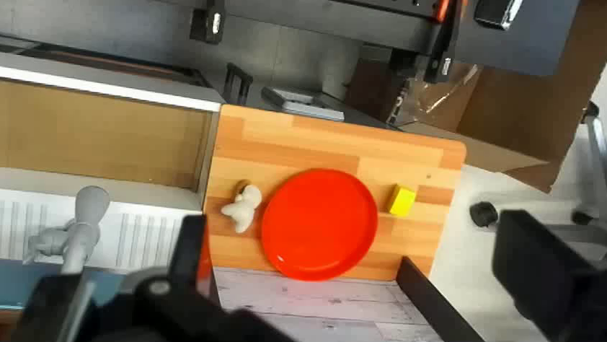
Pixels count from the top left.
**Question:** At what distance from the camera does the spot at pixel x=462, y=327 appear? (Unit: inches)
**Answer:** Its depth is about 29.9 in.

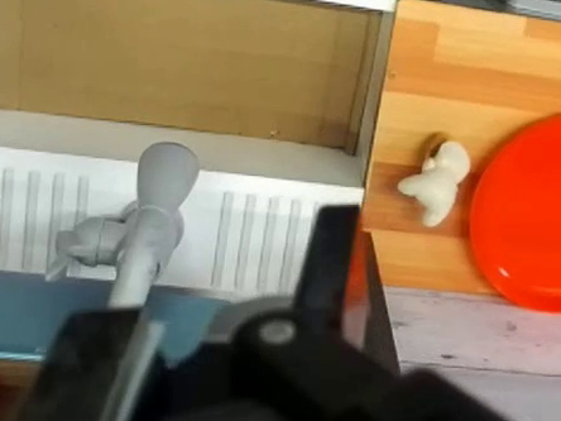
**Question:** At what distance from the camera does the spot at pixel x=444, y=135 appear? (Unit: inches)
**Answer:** Its depth is about 29.4 in.

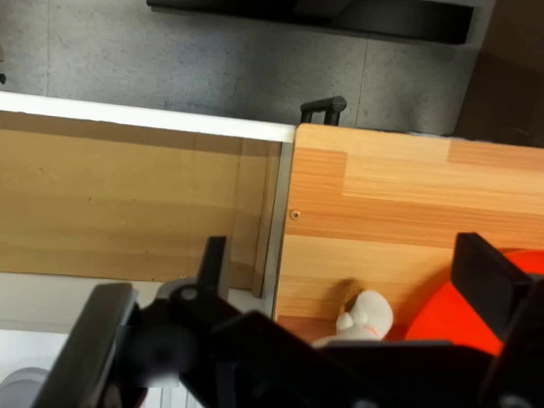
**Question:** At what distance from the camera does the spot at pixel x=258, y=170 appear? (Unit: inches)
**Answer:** Its depth is about 14.9 in.

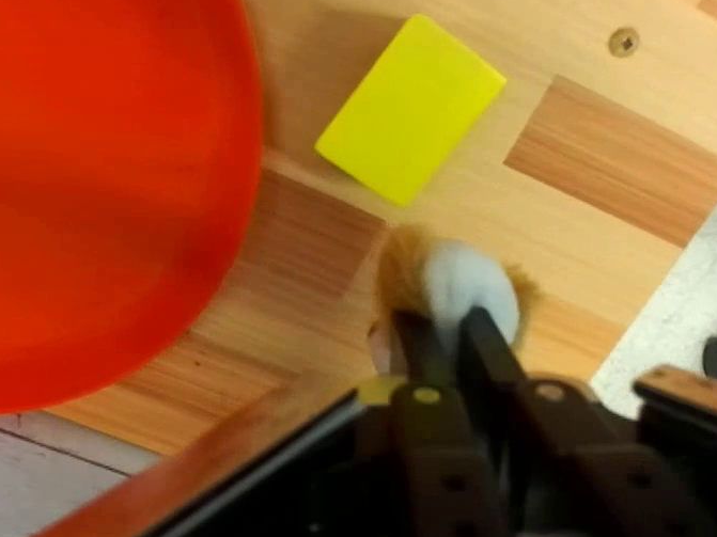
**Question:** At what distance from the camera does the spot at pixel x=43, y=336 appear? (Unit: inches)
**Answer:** Its depth is about 9.4 in.

